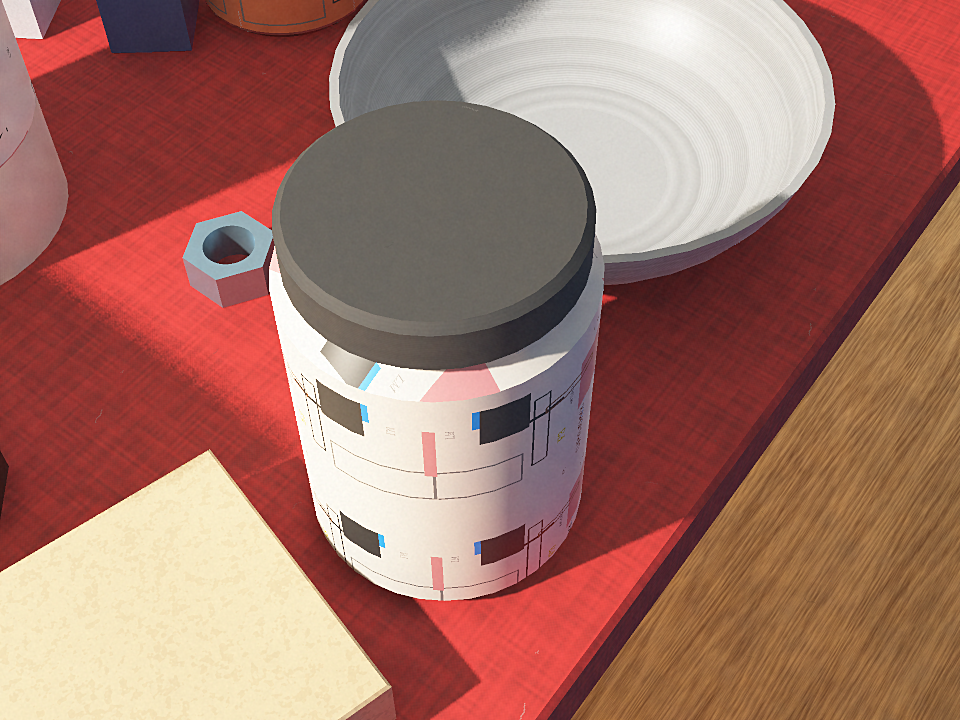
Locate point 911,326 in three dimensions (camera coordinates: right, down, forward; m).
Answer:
(0.464, -0.036, 1.372)

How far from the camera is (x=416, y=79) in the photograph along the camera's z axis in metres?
0.44

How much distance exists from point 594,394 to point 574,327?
0.11 meters

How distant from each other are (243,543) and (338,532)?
2.4cm

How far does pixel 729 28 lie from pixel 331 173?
8.45 inches

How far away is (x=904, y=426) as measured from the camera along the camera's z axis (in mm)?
1293

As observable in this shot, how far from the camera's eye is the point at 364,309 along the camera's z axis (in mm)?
252

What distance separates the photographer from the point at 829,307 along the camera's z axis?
0.40m

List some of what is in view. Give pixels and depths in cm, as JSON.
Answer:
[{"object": "bowl", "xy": [622, 102], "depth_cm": 45.3}, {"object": "nut", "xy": [224, 244], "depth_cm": 41.1}]

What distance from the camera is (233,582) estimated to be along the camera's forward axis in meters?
0.32

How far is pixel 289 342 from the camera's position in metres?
0.28

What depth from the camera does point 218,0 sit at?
476mm

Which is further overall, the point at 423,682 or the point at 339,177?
the point at 423,682

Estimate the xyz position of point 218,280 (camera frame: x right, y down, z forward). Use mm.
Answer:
(-80, -24, 392)

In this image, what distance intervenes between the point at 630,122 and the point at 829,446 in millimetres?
899

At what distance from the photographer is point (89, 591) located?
319mm

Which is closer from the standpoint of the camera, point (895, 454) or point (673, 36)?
point (673, 36)

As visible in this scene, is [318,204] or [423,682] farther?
[423,682]
